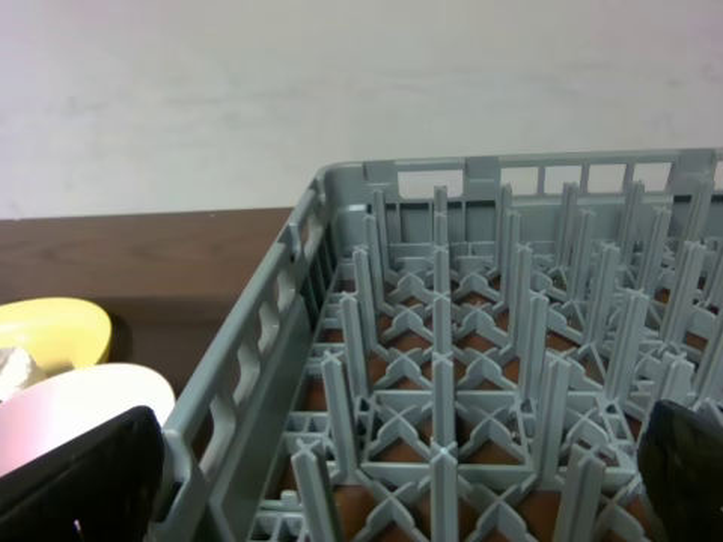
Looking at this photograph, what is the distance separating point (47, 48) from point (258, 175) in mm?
267

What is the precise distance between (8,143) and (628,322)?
2.366 ft

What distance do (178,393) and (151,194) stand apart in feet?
1.214

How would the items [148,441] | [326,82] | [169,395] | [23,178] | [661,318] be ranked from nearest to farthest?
[148,441] < [169,395] < [661,318] < [326,82] < [23,178]

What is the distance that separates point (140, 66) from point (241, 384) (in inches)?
18.27

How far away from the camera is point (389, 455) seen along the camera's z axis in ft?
0.943

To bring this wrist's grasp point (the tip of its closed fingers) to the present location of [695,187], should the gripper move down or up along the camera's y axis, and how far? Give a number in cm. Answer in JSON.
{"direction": "up", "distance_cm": 11.1}

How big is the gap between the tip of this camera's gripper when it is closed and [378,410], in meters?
0.221

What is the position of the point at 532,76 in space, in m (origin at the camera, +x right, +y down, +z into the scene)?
(0.187, -0.212, 0.519)

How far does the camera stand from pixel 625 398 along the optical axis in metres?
0.290

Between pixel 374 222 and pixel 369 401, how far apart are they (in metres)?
0.131

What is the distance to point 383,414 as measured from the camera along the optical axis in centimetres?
30.7

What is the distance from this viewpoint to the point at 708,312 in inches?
13.40

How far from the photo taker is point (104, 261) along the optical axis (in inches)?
21.88

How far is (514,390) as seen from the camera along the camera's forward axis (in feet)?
1.025

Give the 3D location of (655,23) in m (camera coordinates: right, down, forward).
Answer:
(0.304, -0.256, 0.480)

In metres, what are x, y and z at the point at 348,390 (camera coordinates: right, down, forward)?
(-0.006, 0.060, 0.248)

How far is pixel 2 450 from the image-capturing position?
0.286 m

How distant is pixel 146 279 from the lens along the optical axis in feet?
1.681

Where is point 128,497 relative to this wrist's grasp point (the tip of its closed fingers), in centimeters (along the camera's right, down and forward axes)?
(-4.5, 0.4, -0.9)

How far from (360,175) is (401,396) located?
0.755 ft

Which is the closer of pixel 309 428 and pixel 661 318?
pixel 309 428

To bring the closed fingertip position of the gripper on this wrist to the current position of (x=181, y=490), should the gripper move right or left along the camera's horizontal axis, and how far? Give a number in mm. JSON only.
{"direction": "left", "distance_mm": 77}

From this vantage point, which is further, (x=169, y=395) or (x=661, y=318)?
(x=661, y=318)

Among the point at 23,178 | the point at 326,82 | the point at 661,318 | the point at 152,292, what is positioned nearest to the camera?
the point at 661,318

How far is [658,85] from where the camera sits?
1.663ft

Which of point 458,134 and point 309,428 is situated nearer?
point 309,428
